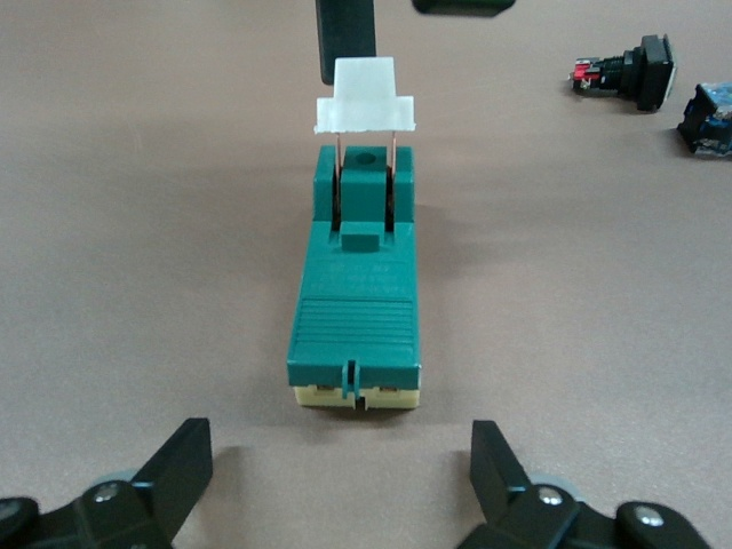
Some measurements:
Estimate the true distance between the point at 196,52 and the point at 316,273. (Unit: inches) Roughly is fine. Approx. 13 inches
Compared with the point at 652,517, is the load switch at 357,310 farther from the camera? Yep
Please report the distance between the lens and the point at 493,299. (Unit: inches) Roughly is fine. Approx. 8 inches
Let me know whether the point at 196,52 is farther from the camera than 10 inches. Yep
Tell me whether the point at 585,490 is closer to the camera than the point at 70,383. Yep
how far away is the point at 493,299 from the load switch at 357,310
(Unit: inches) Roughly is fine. Approx. 3 inches
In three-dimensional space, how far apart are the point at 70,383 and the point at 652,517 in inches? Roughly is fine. Approx. 8 inches
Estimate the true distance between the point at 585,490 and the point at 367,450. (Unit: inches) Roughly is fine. Approx. 3 inches
